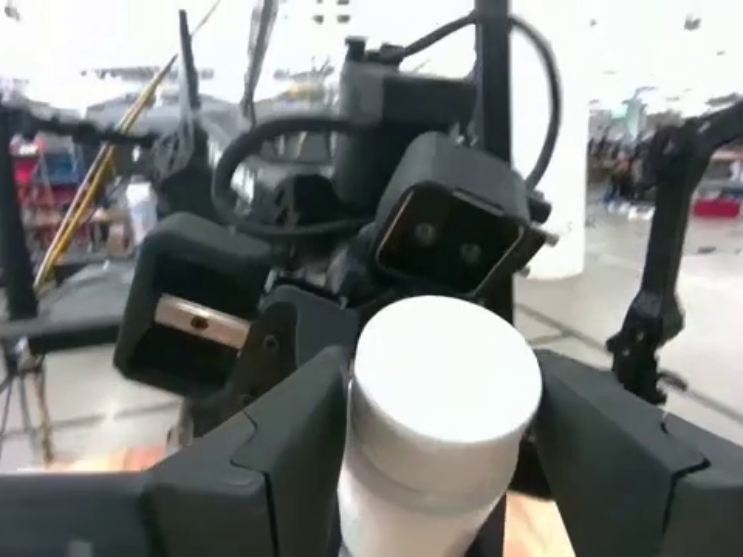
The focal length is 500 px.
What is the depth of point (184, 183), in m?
0.48
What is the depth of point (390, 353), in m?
0.09
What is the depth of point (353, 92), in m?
0.23
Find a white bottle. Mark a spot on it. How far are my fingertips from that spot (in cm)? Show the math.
Where the fingertips would meet: pixel (439, 371), depth: about 11.0 cm
White bottle: pixel (445, 387), depth: about 8.8 cm
Forward = object depth - fingertip depth = 8.8 - 11.0 = -2.2 cm
Right of the fingertips: about -0.1 cm
Down from the fingertips: about -0.1 cm
Straight-line distance = sqrt(forward^2 + right^2 + down^2) = sqrt((-2.2)^2 + (-0.1)^2 + (-0.1)^2) = 2.2 cm
